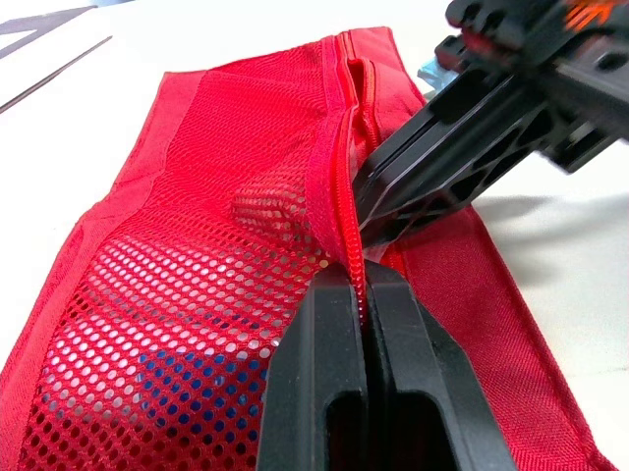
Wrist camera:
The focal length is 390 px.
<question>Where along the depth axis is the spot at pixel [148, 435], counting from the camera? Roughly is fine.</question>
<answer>The spot at pixel [148, 435] sits about 10 centimeters away.</answer>
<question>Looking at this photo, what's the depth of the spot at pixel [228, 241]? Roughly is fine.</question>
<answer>Roughly 14 centimeters from the viewpoint.</answer>
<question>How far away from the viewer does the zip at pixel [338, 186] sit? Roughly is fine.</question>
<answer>10 centimeters.</answer>
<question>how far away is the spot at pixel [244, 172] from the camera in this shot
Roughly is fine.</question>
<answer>Depth: 18 centimeters.</answer>
